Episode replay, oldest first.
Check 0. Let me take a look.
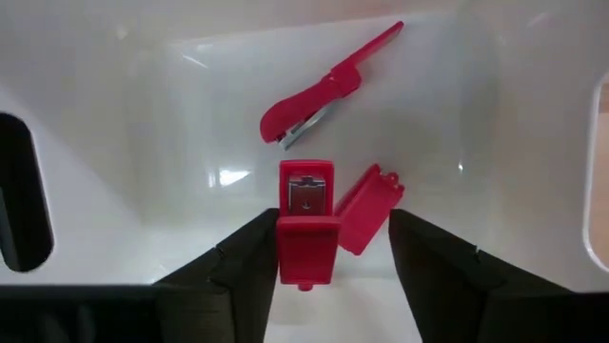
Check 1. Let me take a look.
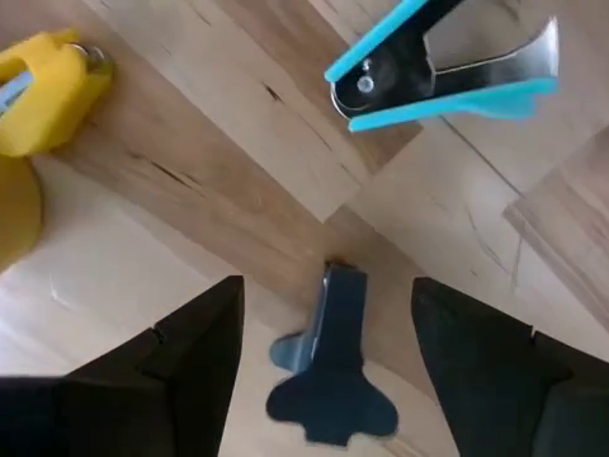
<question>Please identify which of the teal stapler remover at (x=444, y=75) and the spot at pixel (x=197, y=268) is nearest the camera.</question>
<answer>The closer one is the teal stapler remover at (x=444, y=75).</answer>
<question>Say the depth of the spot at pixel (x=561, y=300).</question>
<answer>It's 153 mm away.</answer>
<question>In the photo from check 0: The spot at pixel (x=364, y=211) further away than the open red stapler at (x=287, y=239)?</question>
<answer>yes</answer>
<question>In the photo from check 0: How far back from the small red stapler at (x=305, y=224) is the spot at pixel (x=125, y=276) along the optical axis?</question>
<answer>By about 65 mm.</answer>
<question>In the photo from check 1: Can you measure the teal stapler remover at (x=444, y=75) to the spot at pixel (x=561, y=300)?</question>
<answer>They're about 97 mm apart.</answer>
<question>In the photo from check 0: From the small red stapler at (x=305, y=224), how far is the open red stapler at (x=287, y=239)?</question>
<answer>~7 mm</answer>
